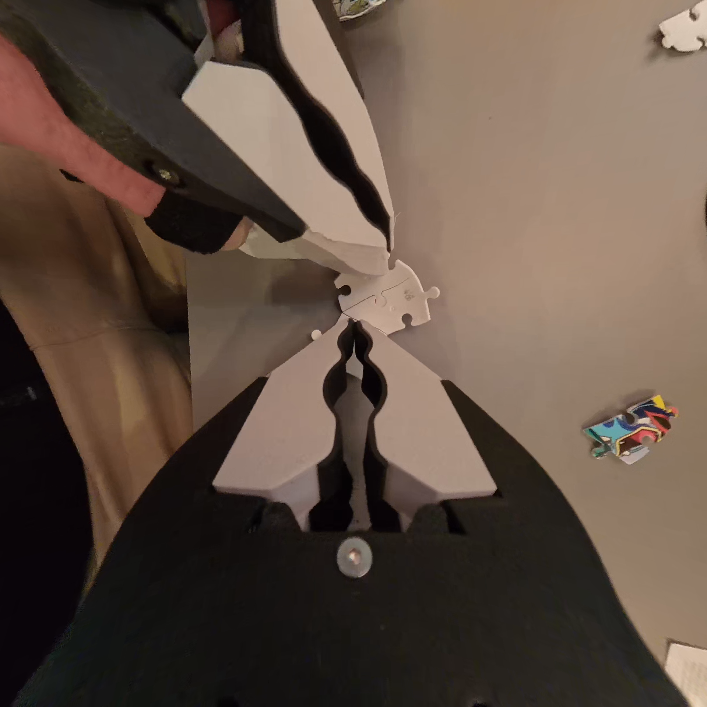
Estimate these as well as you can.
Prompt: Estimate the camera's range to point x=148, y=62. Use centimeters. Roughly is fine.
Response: 6

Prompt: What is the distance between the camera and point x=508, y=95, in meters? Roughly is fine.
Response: 0.16

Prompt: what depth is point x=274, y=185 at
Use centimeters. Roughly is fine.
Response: 8

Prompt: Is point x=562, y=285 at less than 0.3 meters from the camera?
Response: Yes

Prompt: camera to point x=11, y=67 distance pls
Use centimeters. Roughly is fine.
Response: 7

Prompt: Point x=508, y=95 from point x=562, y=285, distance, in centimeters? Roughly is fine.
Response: 11

